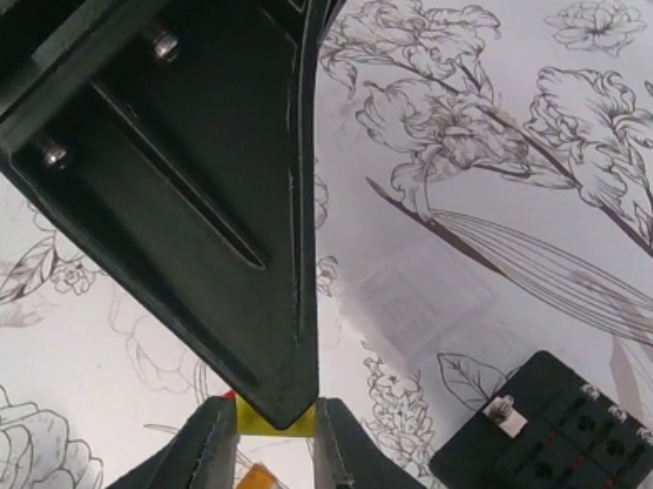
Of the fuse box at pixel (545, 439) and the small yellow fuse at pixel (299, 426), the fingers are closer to the small yellow fuse.
